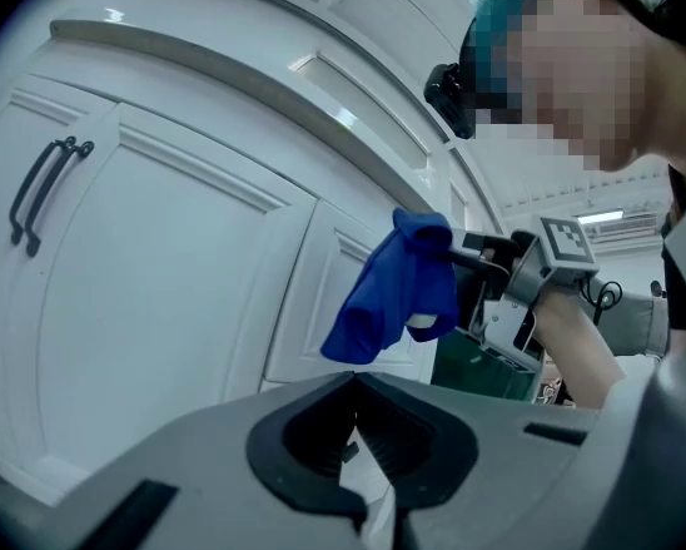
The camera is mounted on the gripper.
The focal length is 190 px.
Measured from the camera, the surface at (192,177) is 16 centimeters away.
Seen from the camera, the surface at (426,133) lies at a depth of 171 centimeters.
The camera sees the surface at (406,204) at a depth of 35 centimeters.
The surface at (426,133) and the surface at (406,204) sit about 212 centimeters from each other.
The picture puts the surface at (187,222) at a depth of 16 centimeters.
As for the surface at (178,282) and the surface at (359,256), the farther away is the surface at (359,256).
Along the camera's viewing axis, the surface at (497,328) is 14 centimeters out.
